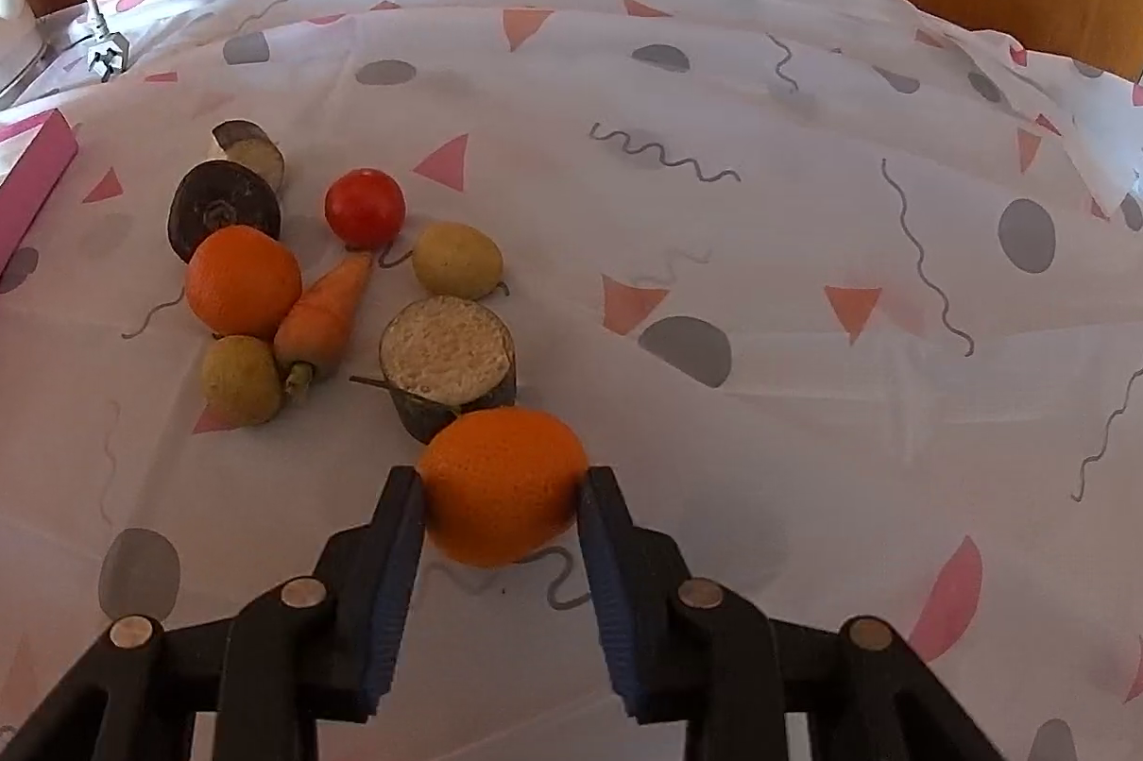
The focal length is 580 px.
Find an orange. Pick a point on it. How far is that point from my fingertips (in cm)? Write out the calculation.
Where the fingertips would meet: pixel (504, 488), depth: about 12.9 cm
Orange: pixel (503, 472), depth: about 11.6 cm
Forward = object depth - fingertip depth = 11.6 - 12.9 = -1.3 cm
Right of the fingertips: about 0.0 cm
Down from the fingertips: about -0.7 cm
Straight-line distance = sqrt(forward^2 + right^2 + down^2) = sqrt((-1.3)^2 + 0.0^2 + (-0.7)^2) = 1.5 cm
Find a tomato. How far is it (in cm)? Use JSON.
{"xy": [362, 204], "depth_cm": 19.5}
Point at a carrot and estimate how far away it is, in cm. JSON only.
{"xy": [315, 331], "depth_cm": 16.3}
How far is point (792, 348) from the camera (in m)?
0.169
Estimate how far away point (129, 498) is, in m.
0.147
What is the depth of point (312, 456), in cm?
15.8
